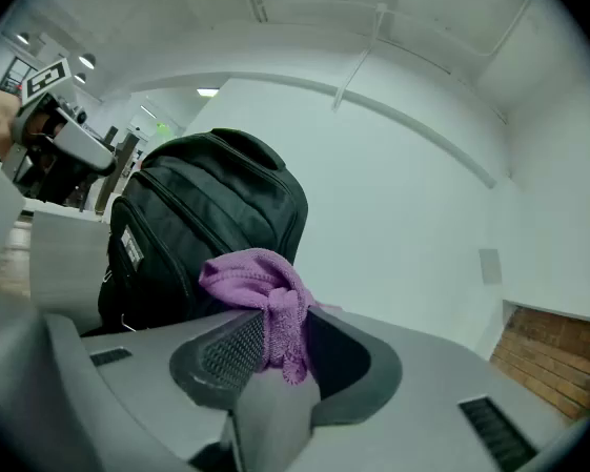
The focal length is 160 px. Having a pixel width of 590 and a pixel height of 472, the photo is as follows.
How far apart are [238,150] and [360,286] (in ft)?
2.490

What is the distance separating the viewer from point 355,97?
0.798m

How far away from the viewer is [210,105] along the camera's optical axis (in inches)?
37.92

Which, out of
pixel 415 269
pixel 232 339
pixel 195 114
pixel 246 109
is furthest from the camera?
pixel 195 114

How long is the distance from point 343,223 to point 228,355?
0.767m

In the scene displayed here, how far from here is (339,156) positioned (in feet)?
2.633

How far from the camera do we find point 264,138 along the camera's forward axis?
2.823ft

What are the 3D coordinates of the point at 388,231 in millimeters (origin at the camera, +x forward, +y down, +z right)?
(741, -19, 471)

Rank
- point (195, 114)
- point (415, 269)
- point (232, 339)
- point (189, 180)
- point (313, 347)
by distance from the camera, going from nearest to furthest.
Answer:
1. point (232, 339)
2. point (313, 347)
3. point (189, 180)
4. point (415, 269)
5. point (195, 114)

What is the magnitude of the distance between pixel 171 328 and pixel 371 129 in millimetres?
1132

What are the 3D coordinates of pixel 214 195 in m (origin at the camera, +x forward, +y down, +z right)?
(0.190, -0.054, -0.106)

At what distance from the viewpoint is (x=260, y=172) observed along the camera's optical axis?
0.203 meters

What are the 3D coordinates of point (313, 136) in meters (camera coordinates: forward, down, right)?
(0.829, -0.581, 0.115)

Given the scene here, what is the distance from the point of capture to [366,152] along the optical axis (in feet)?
2.586

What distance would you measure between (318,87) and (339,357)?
1344 mm

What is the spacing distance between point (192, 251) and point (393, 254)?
2.746 ft

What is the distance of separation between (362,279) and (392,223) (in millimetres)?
321

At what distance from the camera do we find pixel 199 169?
20.9cm

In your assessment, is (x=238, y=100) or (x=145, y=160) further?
(x=238, y=100)

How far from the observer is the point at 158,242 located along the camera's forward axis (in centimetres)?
14.3

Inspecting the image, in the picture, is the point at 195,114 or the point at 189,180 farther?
the point at 195,114

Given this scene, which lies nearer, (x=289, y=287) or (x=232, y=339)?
(x=232, y=339)

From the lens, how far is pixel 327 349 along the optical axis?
85mm
